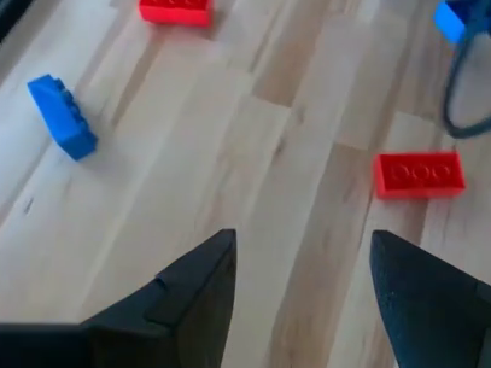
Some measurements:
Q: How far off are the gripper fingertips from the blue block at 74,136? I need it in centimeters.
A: 25.2 cm.
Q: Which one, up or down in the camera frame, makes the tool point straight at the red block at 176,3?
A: Up.
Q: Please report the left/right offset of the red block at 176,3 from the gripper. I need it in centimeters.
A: Left: 10.1 cm.
